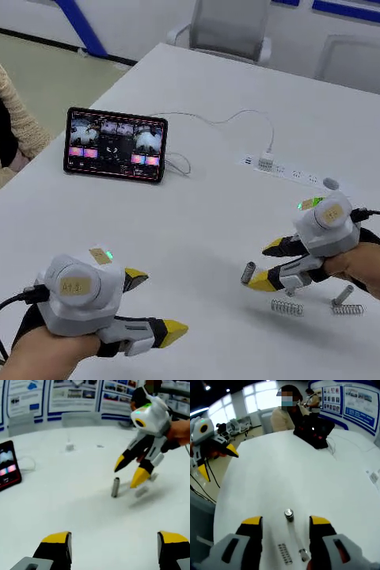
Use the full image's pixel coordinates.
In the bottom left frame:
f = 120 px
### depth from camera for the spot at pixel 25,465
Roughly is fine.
It's roughly 42 centimeters from the lens.

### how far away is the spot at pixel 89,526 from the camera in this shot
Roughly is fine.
Approximately 23 centimeters.

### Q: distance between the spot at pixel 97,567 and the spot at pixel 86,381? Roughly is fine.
Just about 245 centimeters.

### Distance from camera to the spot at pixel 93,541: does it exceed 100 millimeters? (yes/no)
Yes.

